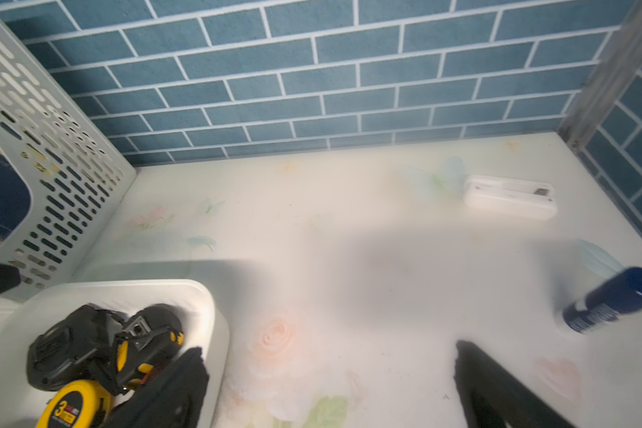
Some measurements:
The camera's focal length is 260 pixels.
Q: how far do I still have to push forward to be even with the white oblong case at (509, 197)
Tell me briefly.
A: 24.6 cm ahead.
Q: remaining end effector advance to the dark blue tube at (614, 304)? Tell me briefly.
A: 9.4 cm more.
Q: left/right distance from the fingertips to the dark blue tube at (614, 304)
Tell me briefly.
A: Close to 23.8 cm to the right.
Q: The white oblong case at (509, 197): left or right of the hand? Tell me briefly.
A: I'm going with right.
